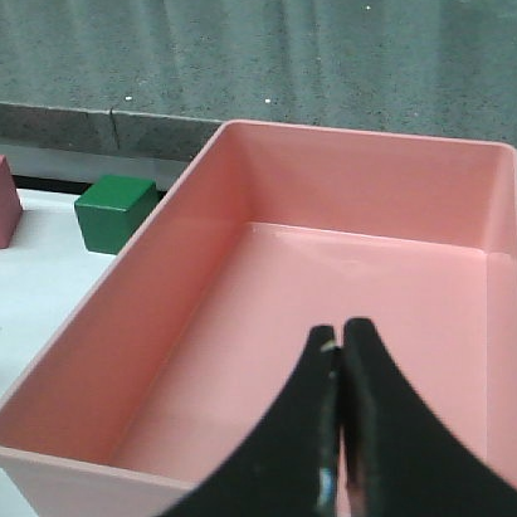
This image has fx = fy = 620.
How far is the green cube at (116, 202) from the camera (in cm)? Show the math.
True size ≈ 6.8 cm
Endpoints: (84, 243), (135, 179)
Size in pixels = √((135 - 84)² + (243 - 179)²) = 82 px
Distance = focal length × true size / size in pixels = 620 × 6.8 / 82 = 51.4 cm
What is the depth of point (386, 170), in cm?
51.2
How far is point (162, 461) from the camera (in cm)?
36.5
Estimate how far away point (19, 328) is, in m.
0.46
